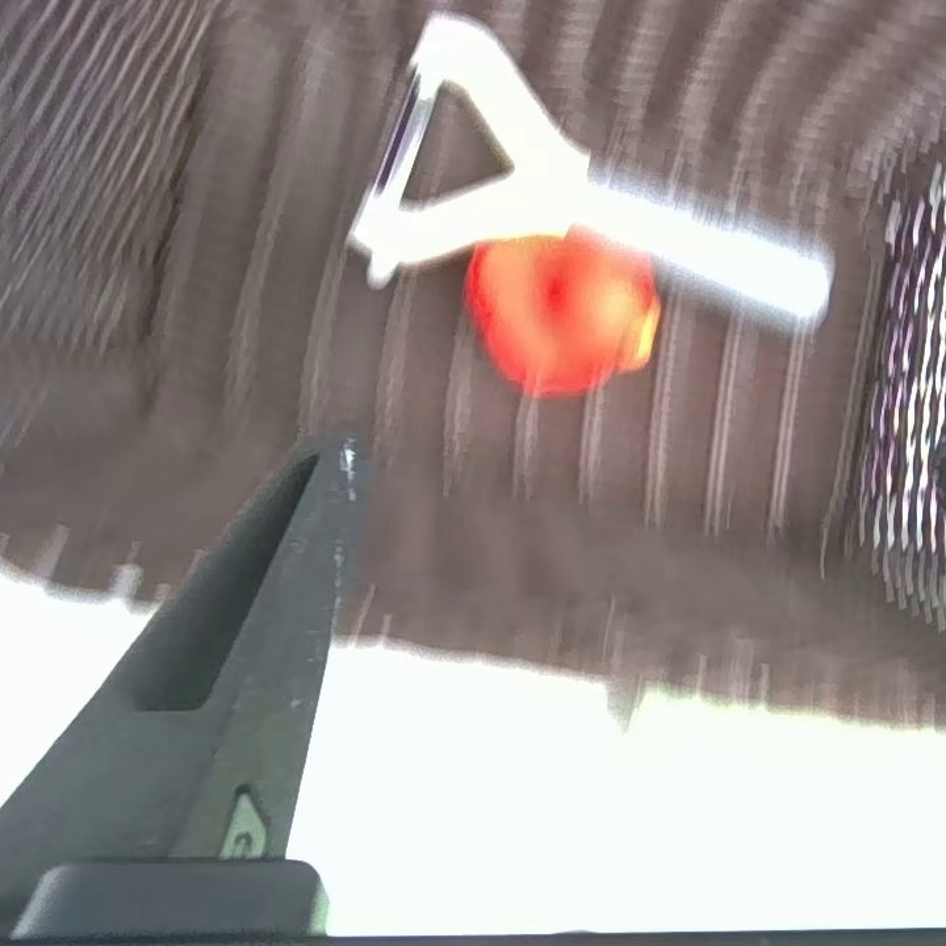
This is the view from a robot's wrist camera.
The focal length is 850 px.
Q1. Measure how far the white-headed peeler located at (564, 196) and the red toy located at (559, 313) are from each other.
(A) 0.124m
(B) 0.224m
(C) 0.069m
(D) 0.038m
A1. (D) 0.038m

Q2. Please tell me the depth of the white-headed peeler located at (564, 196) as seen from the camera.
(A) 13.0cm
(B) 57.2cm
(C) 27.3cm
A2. (C) 27.3cm

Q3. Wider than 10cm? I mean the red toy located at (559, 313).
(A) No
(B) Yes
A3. (A) No

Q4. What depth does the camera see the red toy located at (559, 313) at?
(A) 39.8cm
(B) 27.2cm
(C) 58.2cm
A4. (B) 27.2cm

